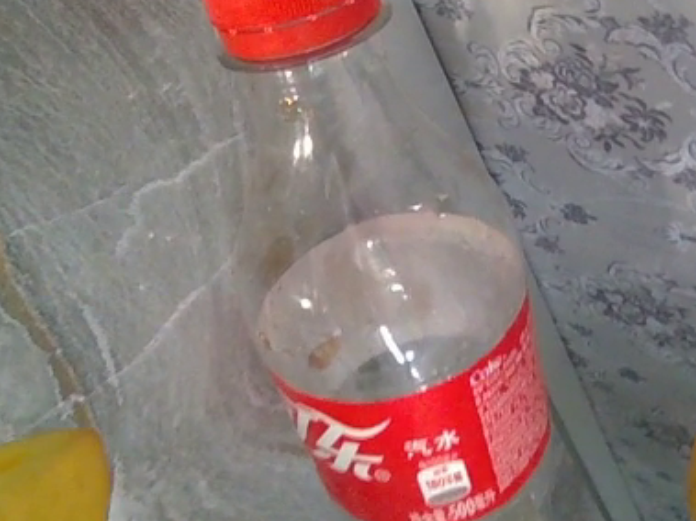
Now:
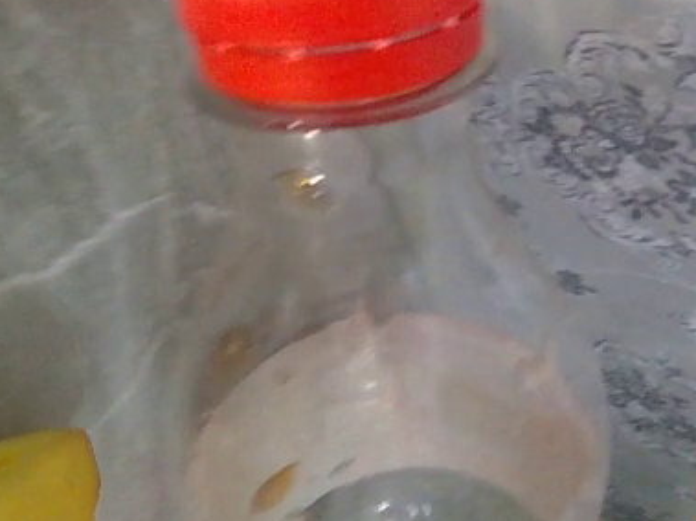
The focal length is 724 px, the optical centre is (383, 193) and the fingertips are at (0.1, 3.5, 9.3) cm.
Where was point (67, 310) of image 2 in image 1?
[188, 204]
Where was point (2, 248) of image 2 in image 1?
[150, 163]
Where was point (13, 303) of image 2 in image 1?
[158, 196]
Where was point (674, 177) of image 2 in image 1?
[624, 111]
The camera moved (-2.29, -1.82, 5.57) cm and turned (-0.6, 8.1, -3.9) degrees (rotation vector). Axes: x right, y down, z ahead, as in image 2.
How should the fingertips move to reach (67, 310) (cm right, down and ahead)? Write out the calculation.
Same point in image 1: (188, 204)
Lens distortion: small
With the camera's turn undone = (188, 204) rotated by (0.6, -8.1, 3.9) degrees = (73, 179)
Parallax in y = 179 - 310 = -131 px
Pixels from centre = 179 - 193 = -14 px
Depth = (focal length * move down - pixels from centre * move ahead) / parallax = (724 * (-1.82) - (-14) * 5.57) / (-131) = (-1317.68 - (-77.98)) / (-131) = -1239.7 / (-131) = 9.5 cm
Right of the camera = (x - centre x) * depth / focal length = (67 - 383) * 9.5 / 724 = -4.1 cm
Down from the camera = (y - centre y) * depth / focal length = (310 - 193) * 9.5 / 724 = 1.5 cm
Offset = (right, down, depth) - fingertips = (-4.1, 1.5, 9.5) - (0.1, 3.5, 9.3) = (-4.2, -2.0, 0.2) cm
Between the fingers? maybe
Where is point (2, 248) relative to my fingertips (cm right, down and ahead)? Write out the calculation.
Same point in image 1: (150, 163)
Lens distortion: small
With the camera's turn undone = (150, 163) rotated by (0.6, -8.1, 3.9) degrees = (34, 133)
Parallax in y = 133 - 248 = -115 px
Pixels from centre = 133 - 193 = -60 px
Depth = (focal length * move down - pixels from centre * move ahead) / parallax = (724 * (-1.82) - (-60) * 5.57) / (-115) = (-1317.68 - (-334.2)) / (-115) = -983.48 / (-115) = 8.6 cm
Right of the camera = (x - centre x) * depth / focal length = (2 - 383) * 8.6 / 724 = -4.5 cm
Down from the camera = (y - centre y) * depth / focal length = (248 - 193) * 8.6 / 724 = 0.7 cm
Offset = (right, down, depth) - fingertips = (-4.5, 0.7, 8.6) - (0.1, 3.5, 9.3) = (-4.6, -2.8, -0.7) cm
Between the fingers? no
